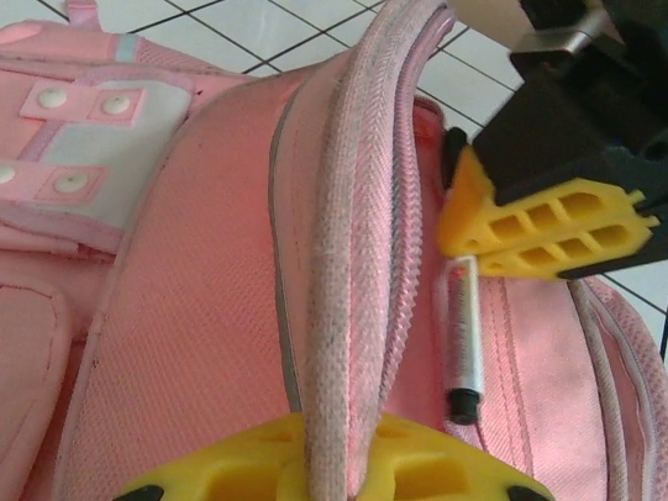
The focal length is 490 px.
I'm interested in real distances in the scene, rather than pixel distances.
* **the point at x=613, y=391 to the point at x=272, y=68 dist:** 39 cm.
* **the point at x=613, y=391 camera range:** 17 cm.
* **camera range to the point at x=272, y=68:** 45 cm.
* **the point at x=172, y=288 depth value:** 17 cm.
* **measured depth of the point at x=557, y=237:** 16 cm.
* **the point at x=619, y=230 depth estimate:** 16 cm.
* **the point at x=635, y=428 camera range:** 17 cm.
* **viewer distance to the point at x=652, y=460:** 16 cm.
